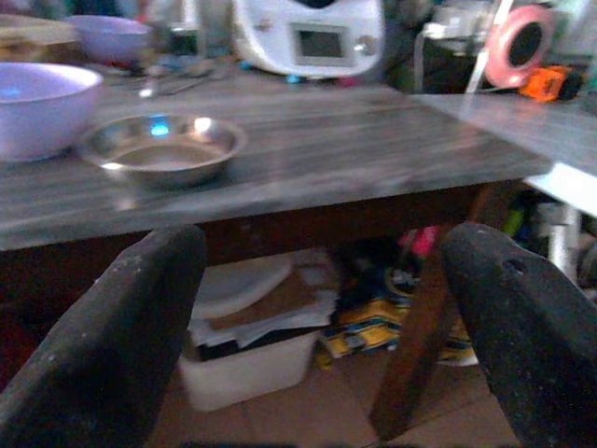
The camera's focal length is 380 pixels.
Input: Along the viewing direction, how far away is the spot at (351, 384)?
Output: 93.8 cm.
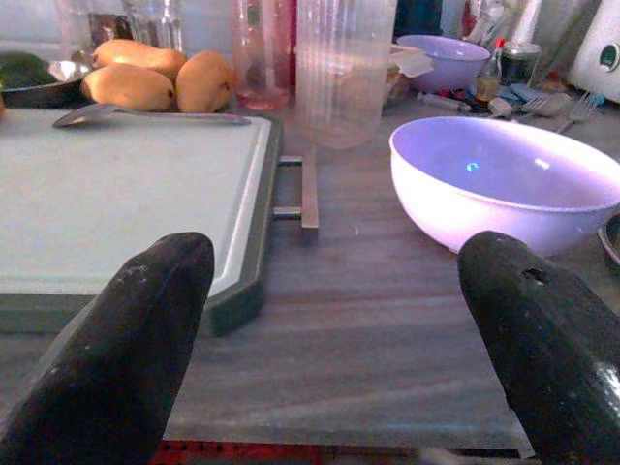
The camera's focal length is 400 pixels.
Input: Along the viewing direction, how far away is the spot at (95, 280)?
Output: 19.2 cm.
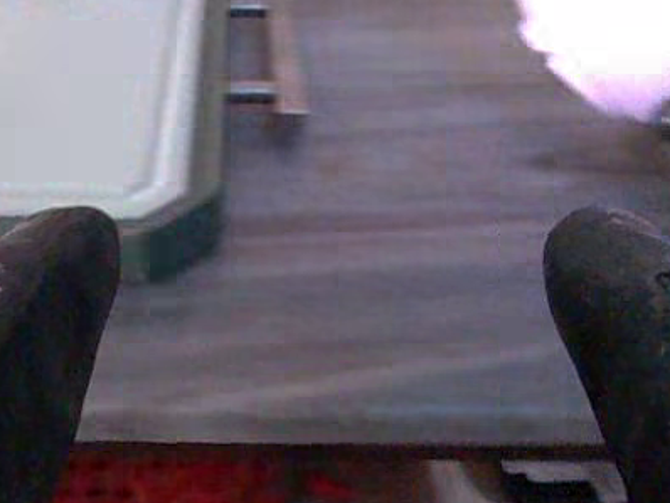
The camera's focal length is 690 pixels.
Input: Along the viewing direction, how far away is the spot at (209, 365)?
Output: 18.3 cm.
